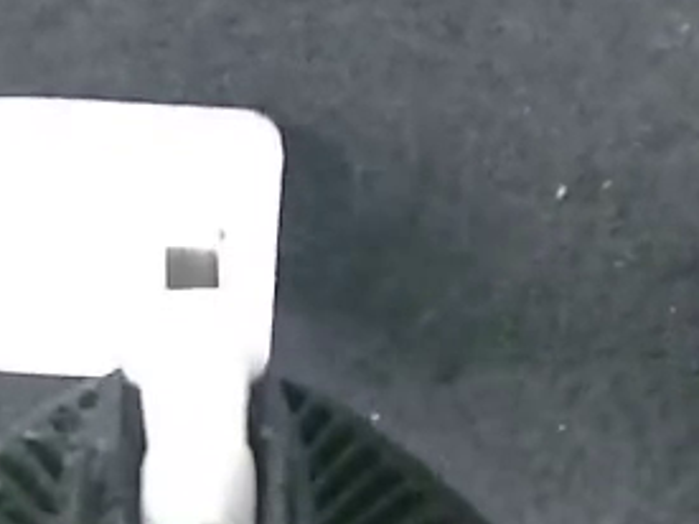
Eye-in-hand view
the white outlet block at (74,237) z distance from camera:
5.1 inches
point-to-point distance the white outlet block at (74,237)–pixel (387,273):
1.7 inches
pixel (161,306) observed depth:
4.8 inches
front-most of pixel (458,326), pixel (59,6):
pixel (59,6)
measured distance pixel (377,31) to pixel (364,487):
2.1 inches
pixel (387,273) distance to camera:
6.0 inches
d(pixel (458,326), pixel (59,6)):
2.6 inches
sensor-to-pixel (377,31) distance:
5.3 inches
